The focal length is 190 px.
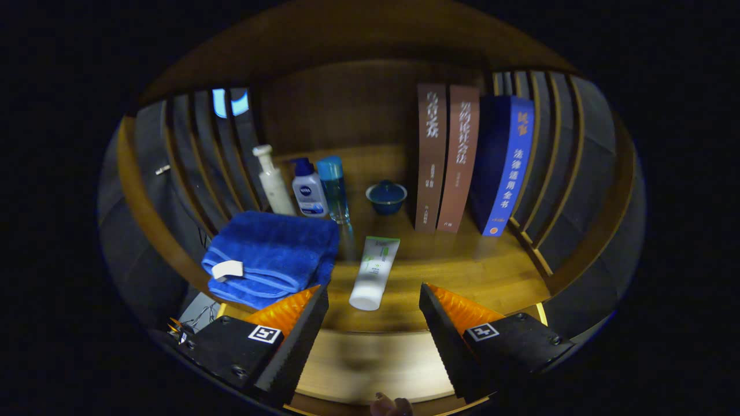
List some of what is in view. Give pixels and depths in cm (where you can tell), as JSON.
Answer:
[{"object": "wooden worktop", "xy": [480, 277], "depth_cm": 22.1}, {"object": "folded blue towel", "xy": [272, 257], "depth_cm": 20.1}, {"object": "clear blue bottle", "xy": [335, 188]}, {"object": "small blue lidded cup", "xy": [386, 197], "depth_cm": 32.7}, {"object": "white pump bottle", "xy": [273, 182], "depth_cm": 29.5}, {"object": "blue cap", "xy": [304, 167], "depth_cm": 30.4}]

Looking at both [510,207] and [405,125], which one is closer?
[510,207]

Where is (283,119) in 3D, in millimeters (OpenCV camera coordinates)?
(-202, -244, 332)

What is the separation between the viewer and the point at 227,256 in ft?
0.621

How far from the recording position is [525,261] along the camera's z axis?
224 mm

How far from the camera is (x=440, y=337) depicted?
7.8 centimetres

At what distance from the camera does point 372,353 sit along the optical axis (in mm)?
151

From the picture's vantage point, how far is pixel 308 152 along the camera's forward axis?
0.386 metres

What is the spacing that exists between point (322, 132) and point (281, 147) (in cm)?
11.2

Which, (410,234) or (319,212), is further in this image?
(319,212)

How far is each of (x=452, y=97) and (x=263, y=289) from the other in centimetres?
34.8

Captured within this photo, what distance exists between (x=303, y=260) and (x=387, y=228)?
16.7 cm

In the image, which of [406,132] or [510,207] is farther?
[406,132]

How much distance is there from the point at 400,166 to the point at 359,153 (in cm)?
9.5

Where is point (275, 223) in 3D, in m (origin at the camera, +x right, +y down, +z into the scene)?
(-0.146, 0.013, 0.252)

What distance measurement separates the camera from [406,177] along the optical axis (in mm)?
418

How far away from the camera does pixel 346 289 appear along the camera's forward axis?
0.750 ft

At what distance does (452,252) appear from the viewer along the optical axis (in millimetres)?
268
